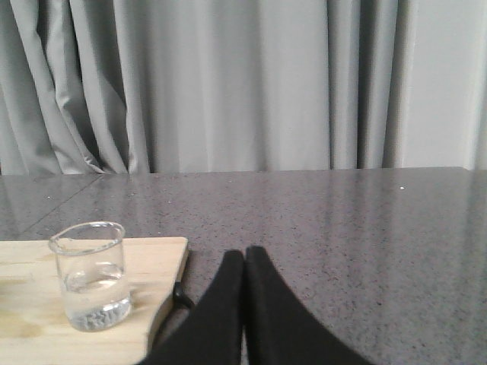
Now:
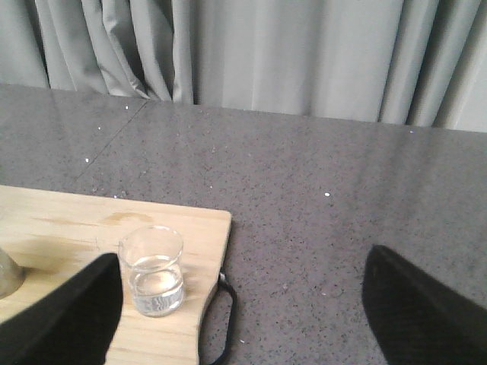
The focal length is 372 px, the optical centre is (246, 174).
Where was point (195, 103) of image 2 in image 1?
[151, 172]
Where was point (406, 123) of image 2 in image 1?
[357, 168]
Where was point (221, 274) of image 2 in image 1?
[176, 289]
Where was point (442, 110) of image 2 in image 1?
[387, 153]
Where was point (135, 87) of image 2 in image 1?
[89, 162]
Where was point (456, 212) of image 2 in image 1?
[418, 221]
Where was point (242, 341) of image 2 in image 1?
hidden
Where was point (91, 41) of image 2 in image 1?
[45, 123]
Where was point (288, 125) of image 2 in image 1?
[245, 179]
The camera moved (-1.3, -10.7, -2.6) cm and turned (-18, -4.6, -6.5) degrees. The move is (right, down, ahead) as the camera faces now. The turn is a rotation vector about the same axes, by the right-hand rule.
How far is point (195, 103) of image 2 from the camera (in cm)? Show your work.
In image 1: (151, 172)
Lens distortion: small
With the camera's turn undone = (151, 172) rotated by (18, 4.6, 6.5) degrees = (186, 42)
Parallax in y = 42 - 103 = -61 px
Pixels from centre = 42 - 174 = -132 px
Depth = (focal length * move down - pixels from centre * move ahead) / parallax = (372 * (-10.7) - (-132) * (-2.6)) / (-61) = (-3980.4 - 343.2) / (-61) = -4323.6 / (-61) = 70.9 cm
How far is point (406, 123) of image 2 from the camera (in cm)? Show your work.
In image 1: (357, 168)
Lens distortion: small
With the camera's turn undone = (357, 168) rotated by (18, 4.6, 6.5) degrees = (404, 61)
Parallax in y = 61 - 123 = -62 px
Pixels from centre = 61 - 174 = -113 px
Depth = (focal length * move down - pixels from centre * move ahead) / parallax = (372 * (-10.7) - (-113) * (-2.6)) / (-62) = (-3980.4 - 293.8) / (-62) = -4274.2 / (-62) = 68.9 cm
